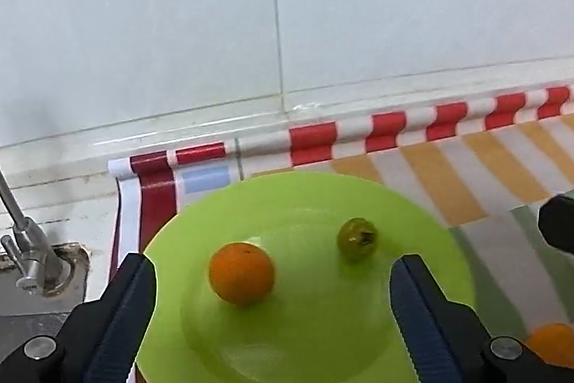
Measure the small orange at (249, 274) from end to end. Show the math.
True span ≈ 4.0 cm
Edges: (208, 274), (274, 274)
Span in the image = 274 − 208 = 66 px
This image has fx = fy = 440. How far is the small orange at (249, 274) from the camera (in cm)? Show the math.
Depth = focal length × true span / span in the image = 440 × 4.0 / 66 = 26.7 cm
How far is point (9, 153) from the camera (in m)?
0.348
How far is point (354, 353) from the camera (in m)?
0.235
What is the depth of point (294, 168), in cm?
38.8
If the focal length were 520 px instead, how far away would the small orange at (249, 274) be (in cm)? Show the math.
Depth = focal length × true span / span in the image = 520 × 4.0 / 66 = 31.5 cm
